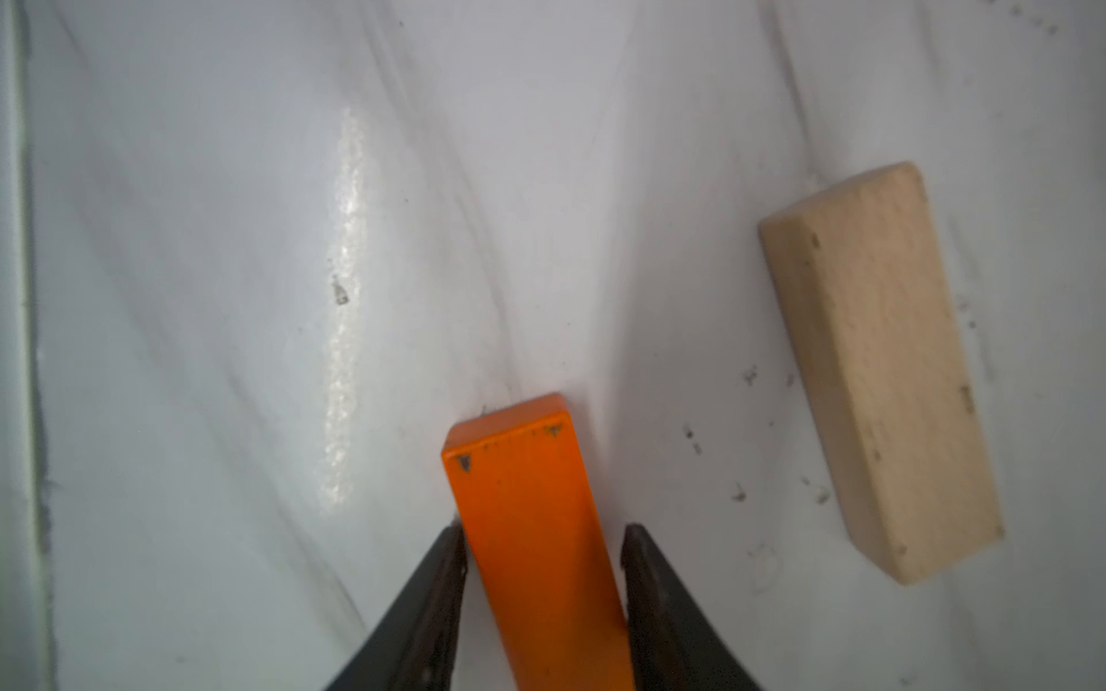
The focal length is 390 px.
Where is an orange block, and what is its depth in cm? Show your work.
Pixel: (512, 462)
Endpoints: (480, 574), (603, 539)
Span in the image = √((603 − 480)² + (574 − 539)²) = 128 px
True span ≈ 2.7 cm
Depth = focal length × true span / span in the image = 390 × 2.7 / 128 = 8.2 cm
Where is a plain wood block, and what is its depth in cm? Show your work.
Pixel: (850, 248)
Endpoints: (835, 186), (938, 569)
Span in the image = √((938 − 835)² + (569 − 186)²) = 397 px
True span ≈ 8.8 cm
Depth = focal length × true span / span in the image = 390 × 8.8 / 397 = 8.6 cm
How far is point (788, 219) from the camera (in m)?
0.084
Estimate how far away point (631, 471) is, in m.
0.098
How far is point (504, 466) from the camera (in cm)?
7.9
